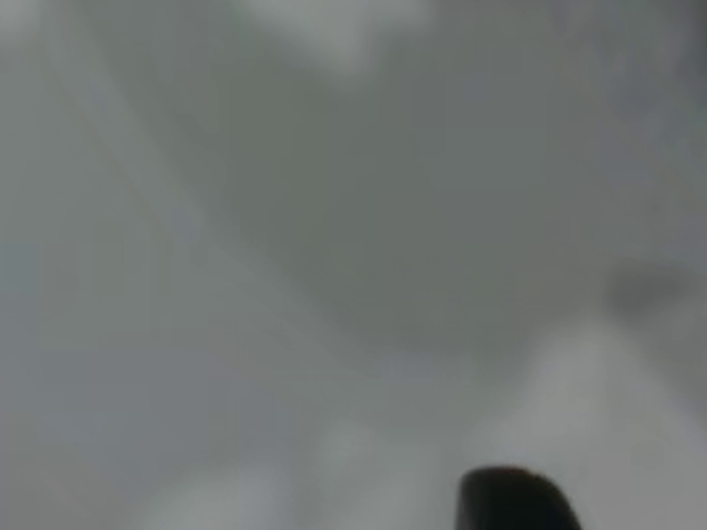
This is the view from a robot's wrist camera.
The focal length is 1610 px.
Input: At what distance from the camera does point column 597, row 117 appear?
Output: That's 24.2 centimetres.
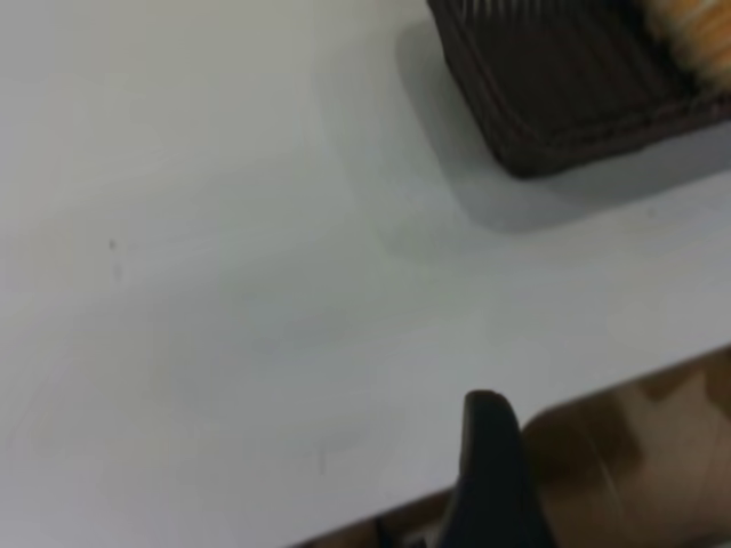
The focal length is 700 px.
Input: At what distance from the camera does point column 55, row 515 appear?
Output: That's 41.4 centimetres.
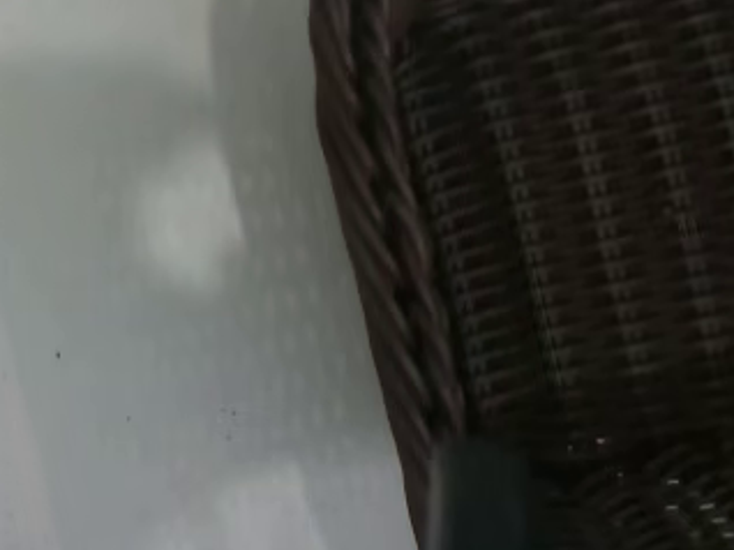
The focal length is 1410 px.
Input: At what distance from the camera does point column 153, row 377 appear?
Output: That's 38.2 centimetres.
